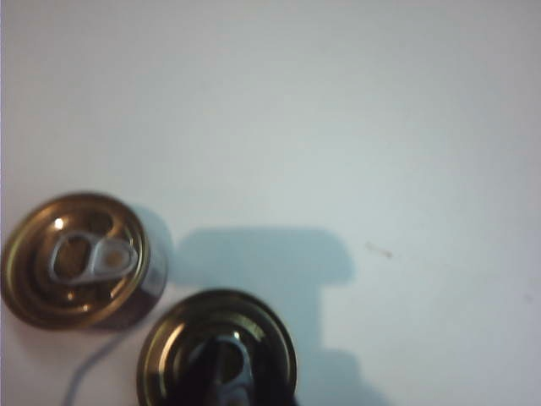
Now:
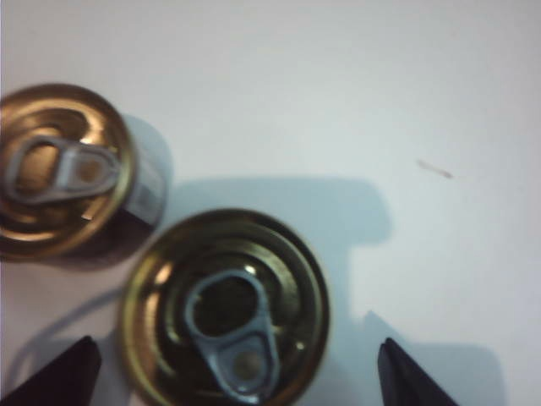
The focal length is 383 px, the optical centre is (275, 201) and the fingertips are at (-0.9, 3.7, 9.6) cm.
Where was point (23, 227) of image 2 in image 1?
[61, 302]
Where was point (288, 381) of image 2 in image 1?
out of view
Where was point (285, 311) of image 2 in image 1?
[263, 366]
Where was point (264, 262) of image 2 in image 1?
[248, 330]
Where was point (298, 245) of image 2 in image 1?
[273, 317]
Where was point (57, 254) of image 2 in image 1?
[88, 323]
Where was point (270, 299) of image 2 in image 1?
[251, 358]
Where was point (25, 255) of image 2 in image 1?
[63, 324]
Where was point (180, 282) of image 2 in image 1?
[183, 346]
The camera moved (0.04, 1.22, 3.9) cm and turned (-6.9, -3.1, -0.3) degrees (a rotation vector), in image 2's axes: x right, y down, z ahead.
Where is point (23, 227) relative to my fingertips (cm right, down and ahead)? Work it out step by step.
Same point in image 1: (61, 302)
Lens distortion: small
With the camera's turn undone = (61, 302) rotated by (6.9, 3.1, 0.3) degrees = (92, 251)
Shift in x = 92 − 23 = 69 px
Pixels from centre = 92 − 275 = -183 px
Depth = (focal length × move right − pixels from centre × move ahead) ÷ shift = (383 × 0.04 − (-183) × 3.9) ÷ 69 = (15.32 − (-713.7)) ÷ 69 = 729.02 ÷ 69 = 10.6 cm
Right of the camera = (x − centre x) × depth ÷ focal length = (23 − 275) × 10.6 ÷ 383 = -7.0 cm
Down from the camera = (y − centre y) × depth ÷ focal length = (227 − 201) × 10.6 ÷ 383 = 0.7 cm
Offset = (right, down, depth) − fingertips = (-7.0, 0.7, 10.6) − (-0.9, 3.7, 9.6) = (-6.1, -3.0, 1.0) cm
Would the fingertips close on that exact spot? no
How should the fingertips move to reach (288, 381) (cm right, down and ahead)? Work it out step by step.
Same point in image 1: out of view, so can't triangulate
Depth by eye ≈ 9.1 cm
Right of the camera = (x − centre x) × depth ÷ focal length = (288 − 275) × 9.1 ÷ 383 = 0.3 cm
Down from the camera = (y − centre y) × depth ÷ focal length = (381 − 201) × 9.1 ÷ 383 = 4.3 cm
Offset = (right, down, depth) − fingertips = (0.3, 4.3, 9.1) − (-0.9, 3.7, 9.6) = (1.2, 0.6, -0.5) cm
Would the fingertips close on that exact spot? yes
